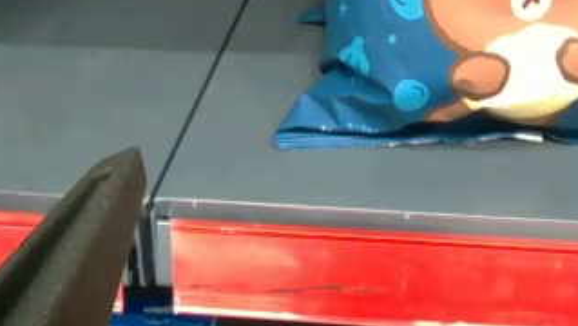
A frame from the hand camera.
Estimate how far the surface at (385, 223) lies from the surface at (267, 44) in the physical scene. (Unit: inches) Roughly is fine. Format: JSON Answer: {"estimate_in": 7}
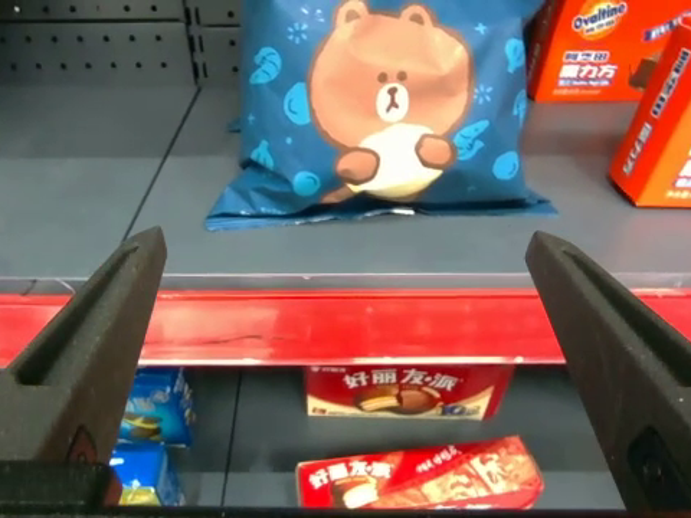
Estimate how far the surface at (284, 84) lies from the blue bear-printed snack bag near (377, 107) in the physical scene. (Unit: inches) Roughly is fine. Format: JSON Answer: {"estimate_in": 2}
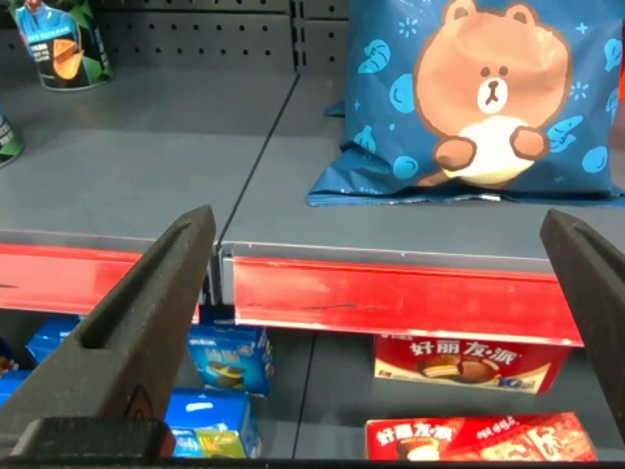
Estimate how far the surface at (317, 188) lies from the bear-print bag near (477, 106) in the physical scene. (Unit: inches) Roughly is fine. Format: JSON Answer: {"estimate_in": 4}
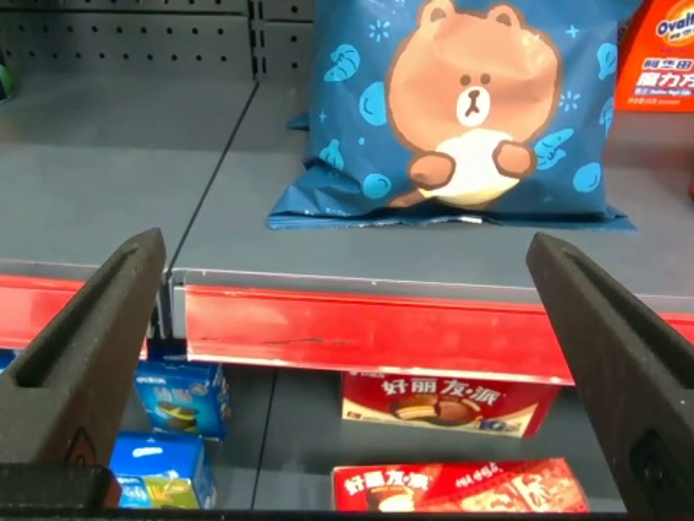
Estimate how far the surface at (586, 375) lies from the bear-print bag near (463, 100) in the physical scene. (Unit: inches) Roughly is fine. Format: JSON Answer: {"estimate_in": 7}
